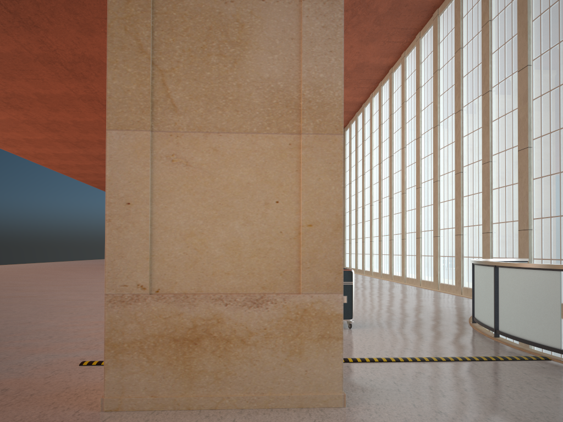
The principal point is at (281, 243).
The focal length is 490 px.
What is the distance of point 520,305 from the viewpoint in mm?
10125

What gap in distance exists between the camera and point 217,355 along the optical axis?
243 inches

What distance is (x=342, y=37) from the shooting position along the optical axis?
6.35 m

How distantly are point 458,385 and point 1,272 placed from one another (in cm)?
4574

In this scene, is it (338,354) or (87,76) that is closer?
(338,354)

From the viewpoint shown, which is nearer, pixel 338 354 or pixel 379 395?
pixel 338 354

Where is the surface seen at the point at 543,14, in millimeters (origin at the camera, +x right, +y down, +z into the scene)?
(10696, -9350, 19864)

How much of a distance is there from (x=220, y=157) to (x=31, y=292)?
2023 cm

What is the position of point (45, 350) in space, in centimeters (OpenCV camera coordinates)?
(-470, 215, 968)

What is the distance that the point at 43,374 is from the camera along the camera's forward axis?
7834mm

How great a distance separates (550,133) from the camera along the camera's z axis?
63.5 ft

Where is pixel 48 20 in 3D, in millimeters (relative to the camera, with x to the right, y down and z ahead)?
(-15509, -14851, 32407)

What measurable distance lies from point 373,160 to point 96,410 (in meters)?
43.5

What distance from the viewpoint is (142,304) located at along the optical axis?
20.1 feet

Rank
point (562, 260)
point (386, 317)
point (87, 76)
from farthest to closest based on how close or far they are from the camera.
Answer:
point (87, 76), point (562, 260), point (386, 317)

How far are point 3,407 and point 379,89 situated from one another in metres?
43.3

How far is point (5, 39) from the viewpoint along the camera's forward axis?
35494 mm

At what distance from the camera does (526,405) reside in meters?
6.35

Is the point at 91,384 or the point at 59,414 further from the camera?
the point at 91,384

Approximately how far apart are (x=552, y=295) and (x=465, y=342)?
7.29 feet

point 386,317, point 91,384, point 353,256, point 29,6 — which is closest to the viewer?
point 91,384

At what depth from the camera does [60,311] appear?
15805 millimetres

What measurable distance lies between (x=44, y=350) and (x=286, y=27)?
7.69m
